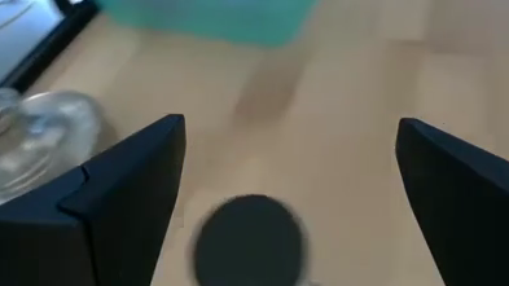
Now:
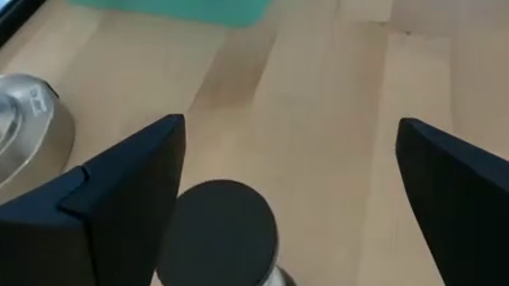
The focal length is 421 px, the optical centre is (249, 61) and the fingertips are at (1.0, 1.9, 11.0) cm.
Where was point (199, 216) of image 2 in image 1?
[231, 229]
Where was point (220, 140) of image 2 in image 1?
[252, 157]
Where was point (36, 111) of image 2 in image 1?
[84, 126]
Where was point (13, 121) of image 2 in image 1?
[63, 134]
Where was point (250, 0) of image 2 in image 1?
[283, 20]
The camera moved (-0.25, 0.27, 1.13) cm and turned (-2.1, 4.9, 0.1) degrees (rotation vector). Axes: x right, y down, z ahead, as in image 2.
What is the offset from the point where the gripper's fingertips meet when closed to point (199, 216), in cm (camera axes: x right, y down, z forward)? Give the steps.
Match in image 1: (231, 229)
Lens distortion: small
Without the rotation = (231, 229) rotated by (2.1, -4.9, -0.1) degrees = (195, 213)
Parallax in x = 195 - 199 = -4 px, too small to triangulate
Depth by eye ~ 15.8 cm
Right of the camera = (x - centre x) * depth / focal length = (199 - 249) * 15.8 / 421 = -1.9 cm
Down from the camera = (y - centre y) * depth / focal length = (216 - 61) * 15.8 / 421 = 5.8 cm
Offset = (right, down, depth) - fingertips = (-1.9, 5.8, 15.8) - (1.0, 1.9, 11.0) = (-2.9, 3.9, 4.8) cm
Is that point where the fingertips would close? no
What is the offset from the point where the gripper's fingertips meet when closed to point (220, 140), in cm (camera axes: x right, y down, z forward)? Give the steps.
Match in image 1: (252, 157)
Lens distortion: small
Without the rotation = (252, 157) rotated by (2.1, -4.9, -0.1) degrees = (216, 141)
Parallax in x = 216 - 220 = -4 px, too small to triangulate
Depth by eye ~ 30.3 cm
Right of the camera = (x - centre x) * depth / focal length = (220 - 249) * 30.3 / 421 = -2.1 cm
Down from the camera = (y - centre y) * depth / focal length = (140 - 61) * 30.3 / 421 = 5.7 cm
Offset = (right, down, depth) - fingertips = (-2.1, 5.7, 30.3) - (1.0, 1.9, 11.0) = (-3.1, 3.8, 19.3) cm
Is that point where the fingertips would close? no
